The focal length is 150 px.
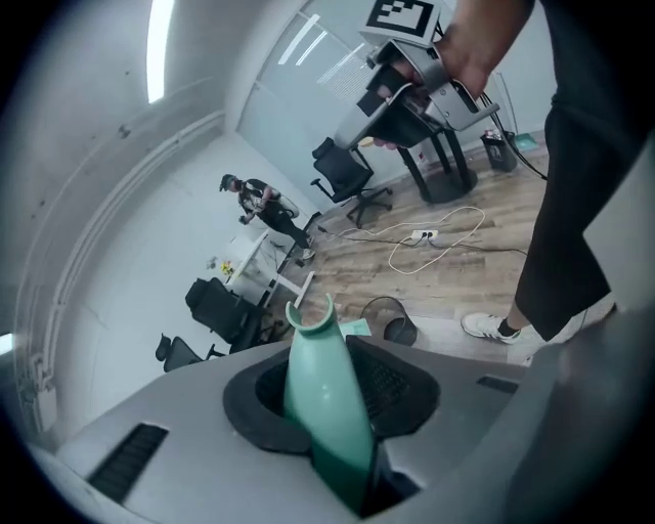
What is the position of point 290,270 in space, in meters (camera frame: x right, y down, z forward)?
(-0.617, 0.151, 2.464)

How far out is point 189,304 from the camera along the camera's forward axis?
125.3 centimetres

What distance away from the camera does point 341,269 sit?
153.0 cm

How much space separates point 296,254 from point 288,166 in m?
1.60

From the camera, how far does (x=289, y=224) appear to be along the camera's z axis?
2.11 metres

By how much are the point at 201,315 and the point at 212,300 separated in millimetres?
210

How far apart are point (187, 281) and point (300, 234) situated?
1835 millimetres

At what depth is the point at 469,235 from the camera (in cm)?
78.1

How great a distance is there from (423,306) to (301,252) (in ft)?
6.86

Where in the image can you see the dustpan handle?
(324, 394)

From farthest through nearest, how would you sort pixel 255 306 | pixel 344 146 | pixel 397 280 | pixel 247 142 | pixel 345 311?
pixel 247 142
pixel 255 306
pixel 345 311
pixel 397 280
pixel 344 146

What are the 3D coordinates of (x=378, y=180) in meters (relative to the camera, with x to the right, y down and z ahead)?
(0.725, -1.175, 2.031)

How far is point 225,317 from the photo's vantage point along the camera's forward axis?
133.5 cm

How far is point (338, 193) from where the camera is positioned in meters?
1.57

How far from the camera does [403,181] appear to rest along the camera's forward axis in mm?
1693

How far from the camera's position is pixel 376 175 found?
197.5 centimetres

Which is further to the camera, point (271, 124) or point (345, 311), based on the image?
point (271, 124)
